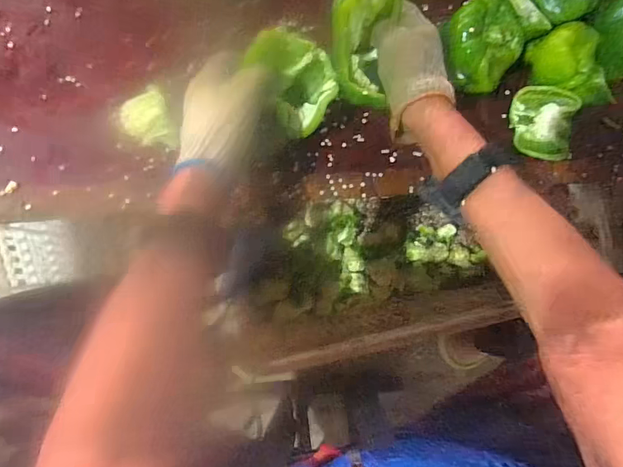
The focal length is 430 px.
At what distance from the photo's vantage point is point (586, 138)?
519mm

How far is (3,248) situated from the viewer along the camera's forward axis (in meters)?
0.54

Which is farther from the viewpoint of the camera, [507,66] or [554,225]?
[507,66]

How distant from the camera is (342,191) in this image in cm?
74.3

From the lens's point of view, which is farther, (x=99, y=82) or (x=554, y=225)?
(x=99, y=82)

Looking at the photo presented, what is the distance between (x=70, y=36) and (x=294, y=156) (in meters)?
0.38

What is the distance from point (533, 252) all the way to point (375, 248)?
45.8cm

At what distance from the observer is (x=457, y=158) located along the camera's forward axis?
13.68 inches

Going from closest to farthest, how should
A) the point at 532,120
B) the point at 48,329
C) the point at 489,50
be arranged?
the point at 48,329, the point at 489,50, the point at 532,120

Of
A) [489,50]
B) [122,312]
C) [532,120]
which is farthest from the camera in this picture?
[532,120]

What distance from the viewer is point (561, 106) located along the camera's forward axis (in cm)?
43.9

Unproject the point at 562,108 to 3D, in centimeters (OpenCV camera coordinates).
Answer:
(25.9, -12.9, 43.9)

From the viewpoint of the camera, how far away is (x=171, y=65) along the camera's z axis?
440 millimetres

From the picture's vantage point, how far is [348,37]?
1.206ft

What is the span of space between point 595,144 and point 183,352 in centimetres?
51.5

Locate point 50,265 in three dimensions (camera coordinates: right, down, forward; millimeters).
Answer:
(-396, 48, 644)

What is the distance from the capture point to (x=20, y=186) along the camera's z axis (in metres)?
0.41

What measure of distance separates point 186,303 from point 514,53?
0.38m

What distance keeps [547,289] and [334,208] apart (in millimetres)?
470

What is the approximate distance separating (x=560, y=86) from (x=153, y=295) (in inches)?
17.08

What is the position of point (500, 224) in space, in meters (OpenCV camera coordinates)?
(0.147, -0.007, 0.332)

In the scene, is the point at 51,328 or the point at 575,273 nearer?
the point at 575,273

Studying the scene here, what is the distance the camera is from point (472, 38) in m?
0.40
